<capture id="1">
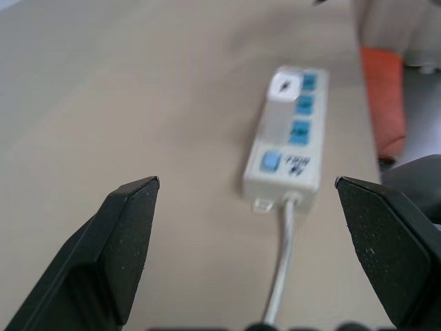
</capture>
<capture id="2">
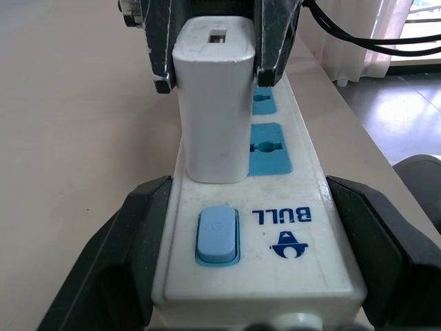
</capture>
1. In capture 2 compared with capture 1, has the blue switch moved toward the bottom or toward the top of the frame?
toward the bottom
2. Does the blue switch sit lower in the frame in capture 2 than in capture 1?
yes
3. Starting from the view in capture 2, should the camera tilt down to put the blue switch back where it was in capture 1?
yes
